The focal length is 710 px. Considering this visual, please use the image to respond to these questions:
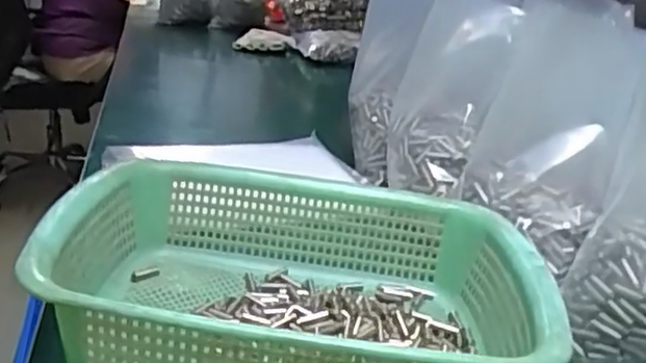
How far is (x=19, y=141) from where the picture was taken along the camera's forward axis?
99.06 inches

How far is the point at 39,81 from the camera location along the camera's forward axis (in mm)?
2372

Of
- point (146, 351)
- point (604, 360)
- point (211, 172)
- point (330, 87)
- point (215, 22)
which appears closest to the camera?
point (146, 351)

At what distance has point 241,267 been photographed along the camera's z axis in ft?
1.78

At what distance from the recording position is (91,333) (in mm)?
356

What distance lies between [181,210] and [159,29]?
4.092 feet

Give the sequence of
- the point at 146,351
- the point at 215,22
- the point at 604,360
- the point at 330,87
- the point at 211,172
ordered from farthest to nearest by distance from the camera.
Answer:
the point at 215,22 → the point at 330,87 → the point at 211,172 → the point at 604,360 → the point at 146,351

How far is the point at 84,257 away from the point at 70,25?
2098mm

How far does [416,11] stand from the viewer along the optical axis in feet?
2.54

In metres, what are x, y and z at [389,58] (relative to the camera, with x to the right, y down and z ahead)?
(0.074, -0.137, 0.804)

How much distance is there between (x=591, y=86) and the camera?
0.54 metres

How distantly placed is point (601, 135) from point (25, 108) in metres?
2.20

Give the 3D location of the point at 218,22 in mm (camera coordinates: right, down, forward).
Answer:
(-262, -399, 1781)

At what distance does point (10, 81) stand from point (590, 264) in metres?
2.23

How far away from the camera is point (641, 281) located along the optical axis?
454mm

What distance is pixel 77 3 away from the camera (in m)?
2.32

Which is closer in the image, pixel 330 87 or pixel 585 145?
pixel 585 145

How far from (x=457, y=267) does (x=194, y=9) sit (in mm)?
1381

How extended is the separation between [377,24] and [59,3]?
1.84 m

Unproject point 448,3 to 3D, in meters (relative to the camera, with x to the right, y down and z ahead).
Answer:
(0.123, -0.174, 0.706)

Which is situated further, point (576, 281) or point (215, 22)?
point (215, 22)

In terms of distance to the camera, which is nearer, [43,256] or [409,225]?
[43,256]

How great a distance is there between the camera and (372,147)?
0.79 m
